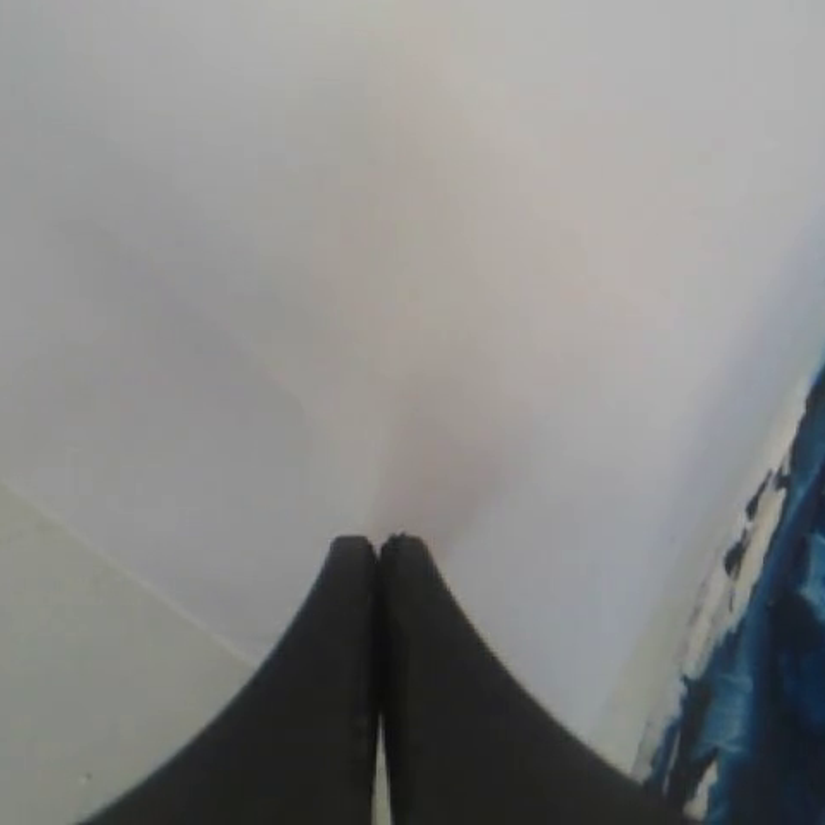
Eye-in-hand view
My fingers vs the dark blue paint: how far apart, left to right? About 8.0 cm to the right, I think.
how far is the dark blue paint in front of gripper along the direction its pointing 2.7 cm ahead.
